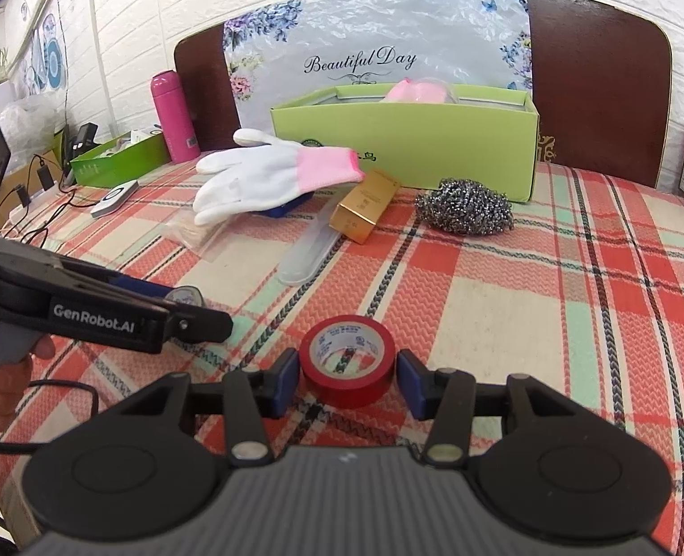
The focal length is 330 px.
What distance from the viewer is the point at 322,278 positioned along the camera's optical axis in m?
0.23

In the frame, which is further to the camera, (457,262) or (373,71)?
(373,71)

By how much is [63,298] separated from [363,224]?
0.659ft

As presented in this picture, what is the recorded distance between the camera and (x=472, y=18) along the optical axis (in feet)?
0.98

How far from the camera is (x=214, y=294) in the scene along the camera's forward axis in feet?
0.77

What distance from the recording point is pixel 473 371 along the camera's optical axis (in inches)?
6.25

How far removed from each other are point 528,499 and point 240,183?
29.2cm

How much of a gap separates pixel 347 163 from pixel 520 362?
0.21 m

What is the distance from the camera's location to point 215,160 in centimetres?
30.3

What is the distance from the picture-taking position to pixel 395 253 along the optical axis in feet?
0.80

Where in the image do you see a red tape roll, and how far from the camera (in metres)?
(347,365), 0.143 metres

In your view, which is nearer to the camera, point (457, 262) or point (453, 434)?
point (453, 434)

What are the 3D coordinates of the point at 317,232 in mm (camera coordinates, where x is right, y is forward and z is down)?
(-20, 277, -38)

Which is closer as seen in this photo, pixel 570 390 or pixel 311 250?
pixel 570 390

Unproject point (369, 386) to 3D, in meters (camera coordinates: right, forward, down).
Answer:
(0.011, 0.126, 0.043)

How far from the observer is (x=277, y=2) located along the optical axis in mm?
391

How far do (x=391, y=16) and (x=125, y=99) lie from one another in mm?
748

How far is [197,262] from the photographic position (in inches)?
10.76
